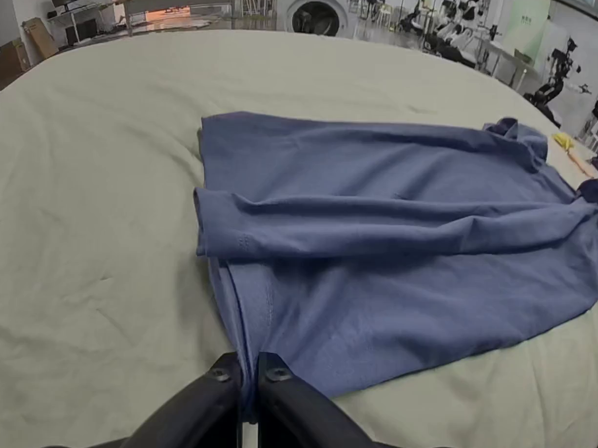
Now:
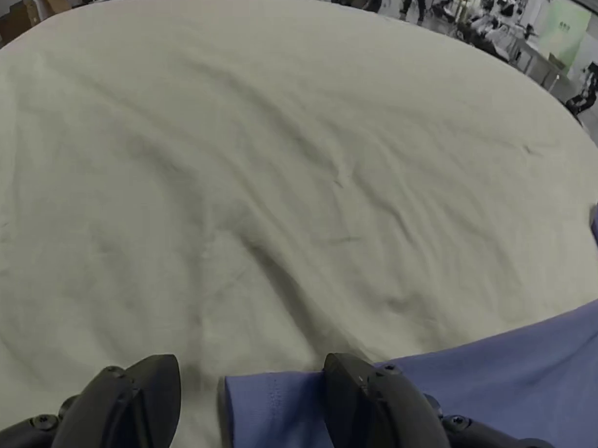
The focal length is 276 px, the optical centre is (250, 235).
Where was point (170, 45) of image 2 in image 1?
[151, 76]
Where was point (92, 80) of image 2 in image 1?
[100, 100]
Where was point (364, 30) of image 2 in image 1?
[298, 52]
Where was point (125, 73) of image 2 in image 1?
[122, 95]
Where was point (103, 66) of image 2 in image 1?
[106, 92]
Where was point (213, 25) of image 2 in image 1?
[181, 61]
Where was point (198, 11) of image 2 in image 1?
[171, 51]
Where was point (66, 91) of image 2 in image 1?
[83, 107]
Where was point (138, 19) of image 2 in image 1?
[126, 59]
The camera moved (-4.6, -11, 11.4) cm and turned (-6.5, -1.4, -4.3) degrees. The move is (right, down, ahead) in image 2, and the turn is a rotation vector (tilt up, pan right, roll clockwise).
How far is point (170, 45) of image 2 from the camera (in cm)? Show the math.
Match in image 1: (151, 76)
Lens distortion: too large to triangulate
Estimated depth ≈ 27.7 cm
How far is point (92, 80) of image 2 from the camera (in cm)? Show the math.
Match in image 1: (100, 100)
Lens distortion: too large to triangulate
Estimated depth ≈ 22.7 cm
